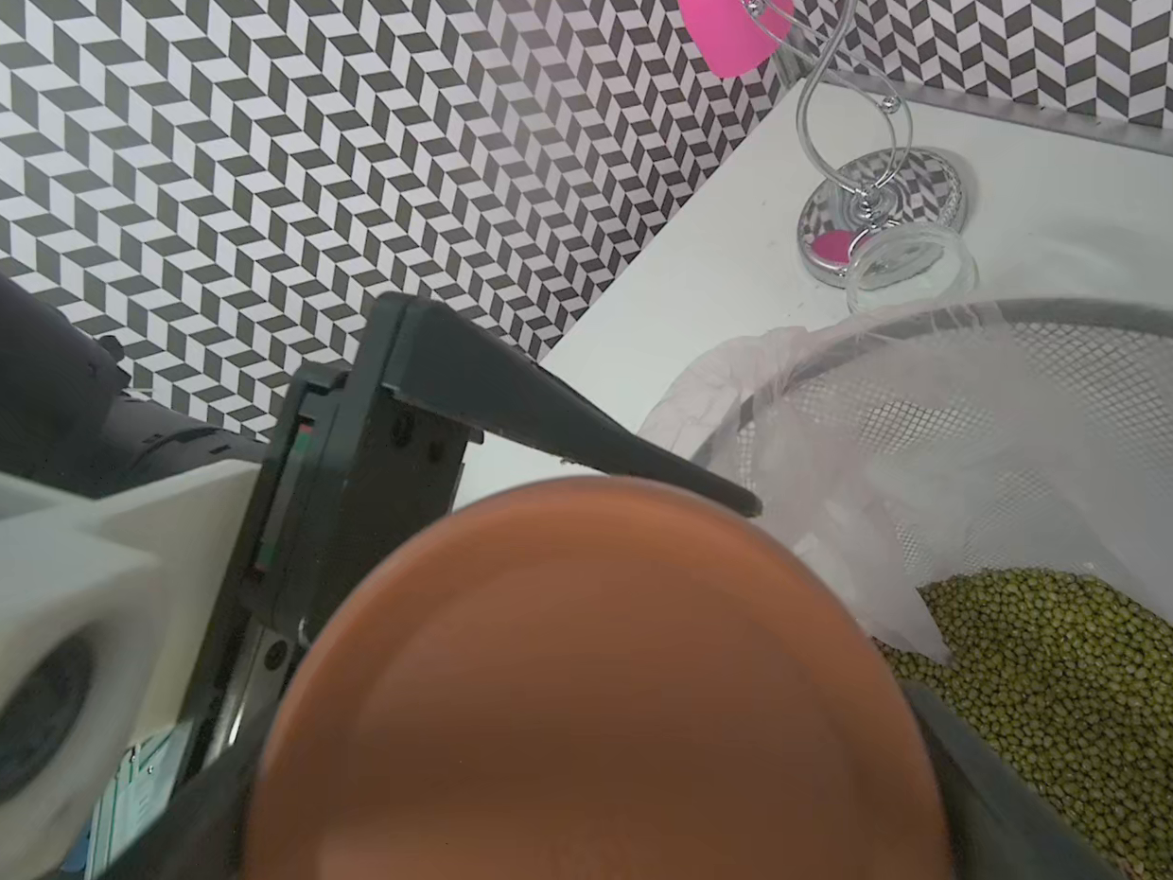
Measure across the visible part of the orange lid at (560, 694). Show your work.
Actual size ≈ 7.8 cm
Edge pixels: (288, 694), (899, 694)
Size in the image = 899 - 288 = 611 px
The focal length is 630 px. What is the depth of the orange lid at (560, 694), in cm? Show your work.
Depth = focal length · actual size / size in the image = 630 · 7.8 / 611 = 8.0 cm
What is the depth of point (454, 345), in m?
0.131
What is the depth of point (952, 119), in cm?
60.5
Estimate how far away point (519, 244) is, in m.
0.771
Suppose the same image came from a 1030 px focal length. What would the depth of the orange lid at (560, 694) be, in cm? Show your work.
Depth = focal length · actual size / size in the image = 1030 · 7.8 / 611 = 13.1 cm
